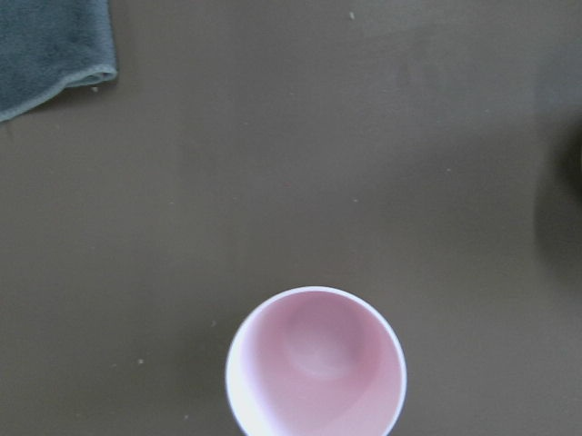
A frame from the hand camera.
Operator: For this image, is the point at (105,287) less than 19 inches away from the camera? Write 1 for yes and 0 for no.
Robot: 1
Operator: what depth is the point at (569,63) at
Robot: 9.8 inches.
Operator: Could you estimate how far the point at (193,84) is from the camera?
Robot: 10.8 inches.
Operator: Kindly provide the distance between the point at (530,92) and the point at (105,287).
Robot: 11.5 inches.
Operator: What's the distance from my viewpoint to the point at (351,57)?
Robot: 10.4 inches.
Operator: From where this photo was taken, how far away is the point at (49,396)?
Robot: 10.8 inches.
Operator: Depth to the point at (89,375), please.
Robot: 10.8 inches.
